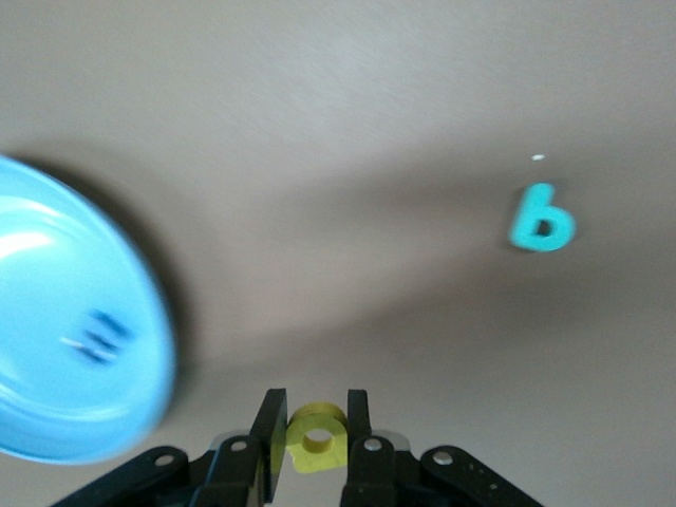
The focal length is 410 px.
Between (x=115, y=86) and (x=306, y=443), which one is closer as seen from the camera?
(x=306, y=443)

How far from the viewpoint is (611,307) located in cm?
21.0

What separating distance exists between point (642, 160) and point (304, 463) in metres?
0.199

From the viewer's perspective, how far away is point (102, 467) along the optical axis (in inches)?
11.53

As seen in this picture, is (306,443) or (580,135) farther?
(580,135)

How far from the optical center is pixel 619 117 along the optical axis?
18.4 cm

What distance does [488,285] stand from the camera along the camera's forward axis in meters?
0.215

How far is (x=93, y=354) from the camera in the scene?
0.253 meters

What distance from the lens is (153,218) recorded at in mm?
229

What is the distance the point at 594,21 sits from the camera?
17.4cm

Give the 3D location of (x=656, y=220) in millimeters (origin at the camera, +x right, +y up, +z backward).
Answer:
(151, 18, -195)

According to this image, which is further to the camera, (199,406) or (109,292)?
(199,406)

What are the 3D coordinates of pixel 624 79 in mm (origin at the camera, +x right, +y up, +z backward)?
(125, 79, -179)

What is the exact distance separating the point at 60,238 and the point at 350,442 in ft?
0.686

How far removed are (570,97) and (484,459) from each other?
0.678 ft

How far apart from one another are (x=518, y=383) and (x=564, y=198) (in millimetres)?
106

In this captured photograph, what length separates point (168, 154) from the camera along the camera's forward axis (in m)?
0.217
